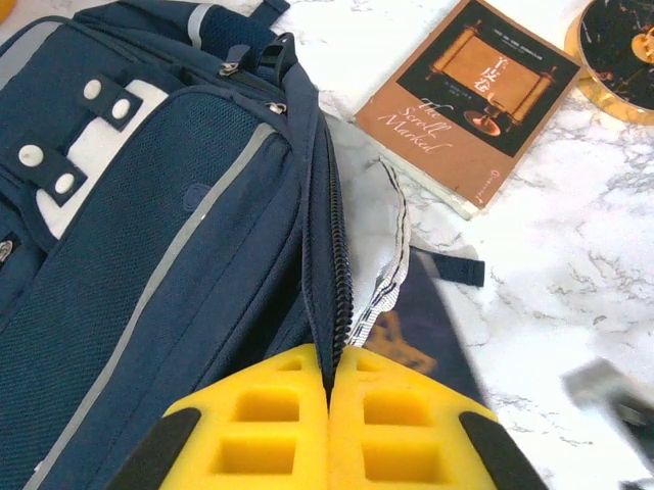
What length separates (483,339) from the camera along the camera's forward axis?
35.0 centimetres

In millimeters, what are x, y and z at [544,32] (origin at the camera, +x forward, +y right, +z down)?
(435, 240, -232)

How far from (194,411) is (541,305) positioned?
14.55 inches

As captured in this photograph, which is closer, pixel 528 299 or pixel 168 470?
pixel 168 470

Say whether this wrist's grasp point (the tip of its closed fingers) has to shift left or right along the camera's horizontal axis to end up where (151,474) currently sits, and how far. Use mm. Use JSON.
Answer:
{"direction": "left", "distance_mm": 23}

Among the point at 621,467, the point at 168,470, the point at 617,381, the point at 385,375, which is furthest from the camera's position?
the point at 621,467

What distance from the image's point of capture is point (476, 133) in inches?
14.78

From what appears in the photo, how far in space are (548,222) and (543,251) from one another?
0.03 meters

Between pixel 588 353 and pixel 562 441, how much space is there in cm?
7.9

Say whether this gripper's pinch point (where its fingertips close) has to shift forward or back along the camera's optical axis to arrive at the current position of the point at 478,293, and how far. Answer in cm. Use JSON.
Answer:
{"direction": "forward", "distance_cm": 26.4}

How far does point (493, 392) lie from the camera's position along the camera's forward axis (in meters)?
0.34

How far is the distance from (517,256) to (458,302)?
74 millimetres

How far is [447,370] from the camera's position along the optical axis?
0.33 m

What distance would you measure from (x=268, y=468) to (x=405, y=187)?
34.0 cm

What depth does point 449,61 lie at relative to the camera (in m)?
0.40

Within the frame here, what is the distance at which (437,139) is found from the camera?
1.225 feet

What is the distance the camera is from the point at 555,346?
1.159ft

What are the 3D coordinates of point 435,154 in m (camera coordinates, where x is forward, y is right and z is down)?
(0.367, 0.101, -0.082)

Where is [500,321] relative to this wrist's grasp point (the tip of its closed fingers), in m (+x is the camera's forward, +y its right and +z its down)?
(0.260, 0.155, 0.040)

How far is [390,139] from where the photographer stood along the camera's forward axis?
0.37m

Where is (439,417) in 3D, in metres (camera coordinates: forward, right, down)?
(0.063, 0.018, 0.027)

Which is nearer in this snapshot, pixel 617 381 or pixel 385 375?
pixel 385 375

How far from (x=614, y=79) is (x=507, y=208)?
0.597 ft

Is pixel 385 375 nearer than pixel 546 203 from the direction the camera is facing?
Yes

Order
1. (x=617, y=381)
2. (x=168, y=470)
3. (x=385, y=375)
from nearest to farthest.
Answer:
(x=168, y=470) < (x=385, y=375) < (x=617, y=381)

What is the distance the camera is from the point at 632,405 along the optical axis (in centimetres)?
15.8

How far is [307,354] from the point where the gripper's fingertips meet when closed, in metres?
0.01
